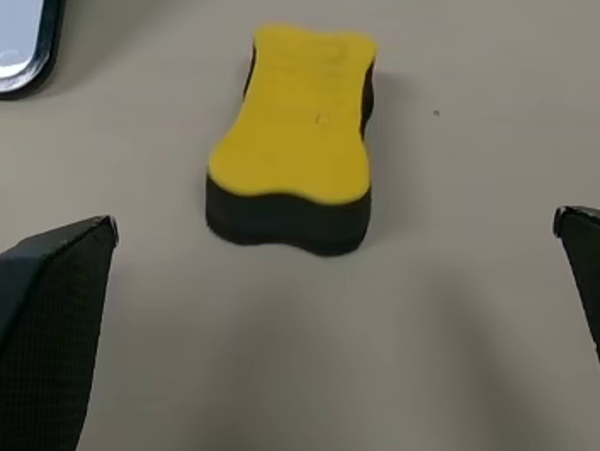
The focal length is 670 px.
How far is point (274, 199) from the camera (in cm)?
16.1
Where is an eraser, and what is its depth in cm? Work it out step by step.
Location: (294, 119)
Endpoints: (227, 132), (365, 147)
Apparent span = sqrt((365 - 227)^2 + (147 - 132)^2) = 139 px
True span: about 3.5 cm
Depth = focal length * true span / apparent span = 670 * 3.5 / 139 = 16.9 cm
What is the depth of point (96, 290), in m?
0.095
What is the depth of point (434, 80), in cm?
21.6
